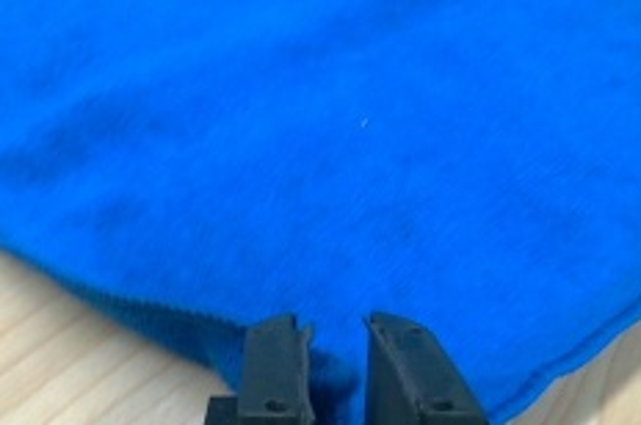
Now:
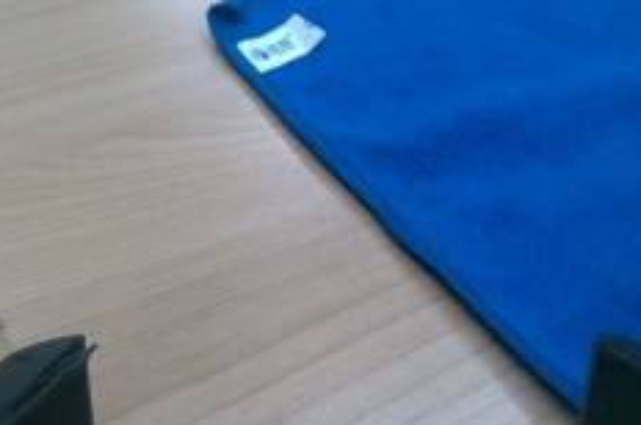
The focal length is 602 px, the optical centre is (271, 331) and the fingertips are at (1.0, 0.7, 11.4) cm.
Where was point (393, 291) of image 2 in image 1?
[25, 324]
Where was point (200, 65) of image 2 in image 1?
out of view
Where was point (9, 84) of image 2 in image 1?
out of view
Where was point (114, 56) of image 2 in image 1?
out of view
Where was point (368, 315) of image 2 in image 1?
out of view
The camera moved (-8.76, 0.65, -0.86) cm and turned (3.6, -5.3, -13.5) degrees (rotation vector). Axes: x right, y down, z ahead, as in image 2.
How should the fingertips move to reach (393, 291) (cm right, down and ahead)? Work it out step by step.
Match in image 1: (25, 324)
Lens distortion: small
Corrected for the turn = (25, 324) rotated by (-3.6, 5.3, 13.5) degrees = (91, 312)
Shift in x = 91 - 393 = -302 px
Pixels from centre = 91 - 271 = -180 px
Depth = (focal length * move right - pixels from centre * move ahead) / shift = (602 * (-8.76) - (-180) * (-0.86)) / (-302) = (-5273.52 - 154.8) / (-302) = -5428.32 / (-302) = 18.0 cm
Right of the camera = (x - centre x) * depth / focal length = (393 - 271) * 18.0 / 602 = 3.6 cm
Down from the camera = (y - centre y) * depth / focal length = (291 - 331) * 18.0 / 602 = -1.2 cm
From the fingertips = (right, down, depth) - fingertips = (3.6, -1.2, 18.0) - (1.0, 0.7, 11.4) = (2.6, -1.9, 6.6) cm
Is that point where the fingertips would close? no
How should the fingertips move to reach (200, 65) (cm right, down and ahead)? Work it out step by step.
Match in image 1: out of view, so can't triangulate
Depth ~ 24.3 cm
Right of the camera = (x - centre x) * depth / focal length = (200 - 271) * 24.3 / 602 = -2.9 cm
Down from the camera = (y - centre y) * depth / focal length = (65 - 331) * 24.3 / 602 = -10.7 cm
From the fingertips = (right, down, depth) - fingertips = (-2.9, -10.7, 24.3) - (1.0, 0.7, 11.4) = (-3.9, -11.4, 12.9) cm
Is that point where the fingertips would close? no
